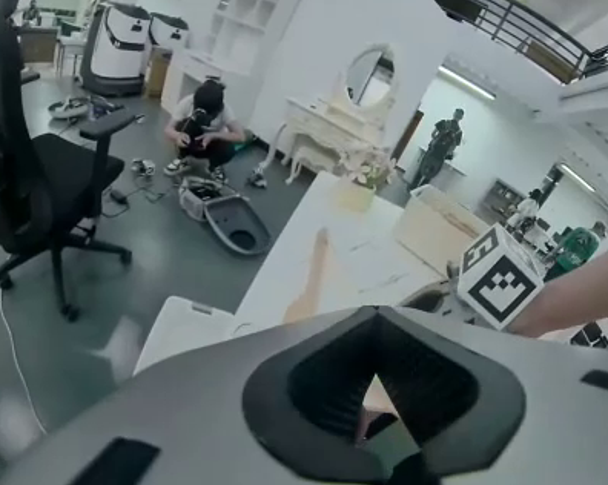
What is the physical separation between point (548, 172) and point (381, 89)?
4173 millimetres

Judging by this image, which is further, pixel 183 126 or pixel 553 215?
pixel 553 215

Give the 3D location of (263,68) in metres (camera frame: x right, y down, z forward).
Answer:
(-0.568, -1.893, 2.204)

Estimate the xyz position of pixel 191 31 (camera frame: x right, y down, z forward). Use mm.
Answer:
(-1832, -2792, 2462)

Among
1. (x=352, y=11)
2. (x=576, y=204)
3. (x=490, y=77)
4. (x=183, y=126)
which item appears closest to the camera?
(x=183, y=126)

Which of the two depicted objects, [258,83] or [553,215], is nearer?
[258,83]

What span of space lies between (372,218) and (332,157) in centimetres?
154.0

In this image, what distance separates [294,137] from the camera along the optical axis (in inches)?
93.12

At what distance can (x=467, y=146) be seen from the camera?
3381 mm

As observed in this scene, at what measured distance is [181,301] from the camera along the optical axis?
0.899 meters

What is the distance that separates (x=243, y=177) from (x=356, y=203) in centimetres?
163.7

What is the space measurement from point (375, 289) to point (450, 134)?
4.075 m

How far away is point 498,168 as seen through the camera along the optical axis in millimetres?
3238

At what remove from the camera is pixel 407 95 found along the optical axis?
1705 mm

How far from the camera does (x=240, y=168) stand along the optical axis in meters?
2.175

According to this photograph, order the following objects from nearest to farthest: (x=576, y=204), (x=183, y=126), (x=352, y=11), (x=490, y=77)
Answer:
(x=183, y=126), (x=352, y=11), (x=490, y=77), (x=576, y=204)

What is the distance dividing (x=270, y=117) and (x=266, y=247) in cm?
178.2

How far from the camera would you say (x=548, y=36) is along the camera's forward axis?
4.145 feet

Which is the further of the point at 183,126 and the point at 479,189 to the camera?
the point at 479,189

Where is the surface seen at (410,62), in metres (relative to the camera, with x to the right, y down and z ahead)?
(0.896, -1.645, 1.545)

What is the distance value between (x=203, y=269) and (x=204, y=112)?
923 mm

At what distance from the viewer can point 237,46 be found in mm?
2185

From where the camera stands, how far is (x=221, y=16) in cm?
201.8
